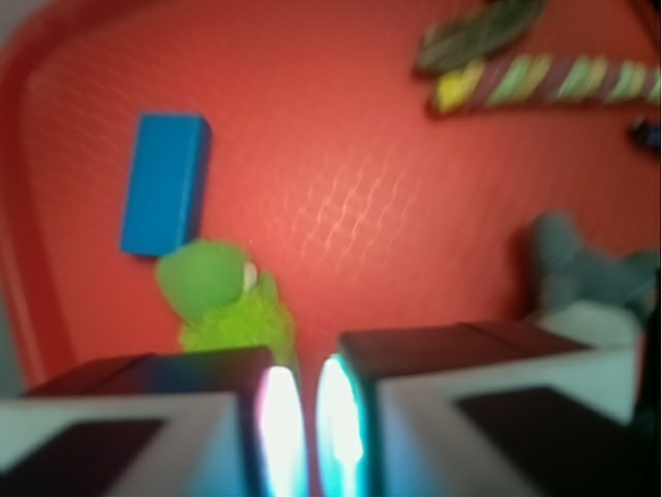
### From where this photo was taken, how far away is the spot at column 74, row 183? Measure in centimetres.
About 15.7 centimetres

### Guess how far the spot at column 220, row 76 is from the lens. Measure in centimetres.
About 15.9 centimetres

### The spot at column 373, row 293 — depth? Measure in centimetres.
About 14.9 centimetres

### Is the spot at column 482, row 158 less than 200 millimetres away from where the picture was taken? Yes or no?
Yes

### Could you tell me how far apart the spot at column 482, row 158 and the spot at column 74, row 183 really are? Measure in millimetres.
About 192 millimetres

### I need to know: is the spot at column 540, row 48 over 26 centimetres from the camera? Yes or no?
No

